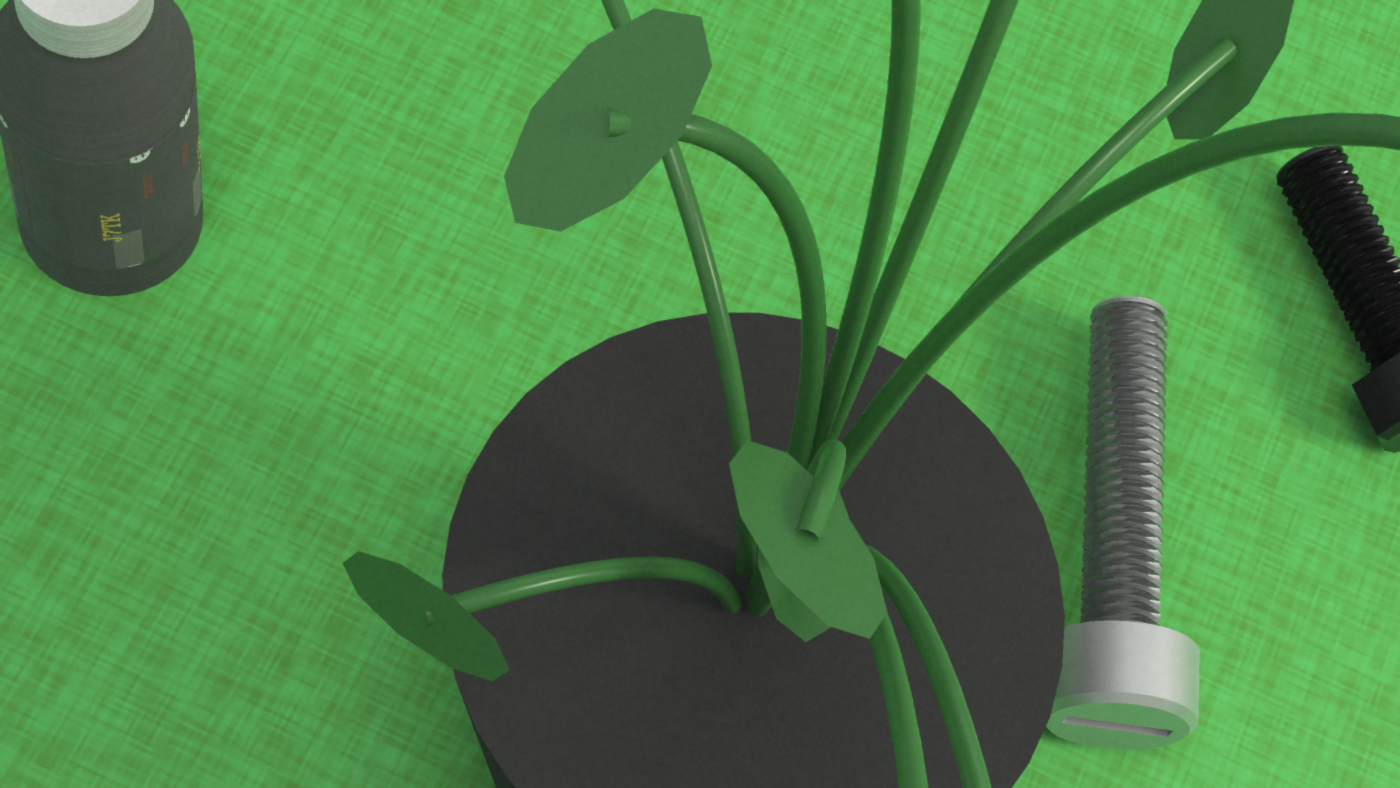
Of the pair the bolt at pixel (1353,272) and the surface at (895,277), the one farther out is the bolt at pixel (1353,272).
Of the pair the surface at (1020,782) and the surface at (1009,777), the one farther out is the surface at (1020,782).
Along the camera's viewing axis, the surface at (584,337) is 69 cm out.
The surface at (127,653) has a depth from the camera of 64 cm.
Measured from the camera, the surface at (1269,758) is 67 cm away.
The direct distance between the surface at (1020,782) and the bolt at pixel (1353,272) works out to 16 cm.
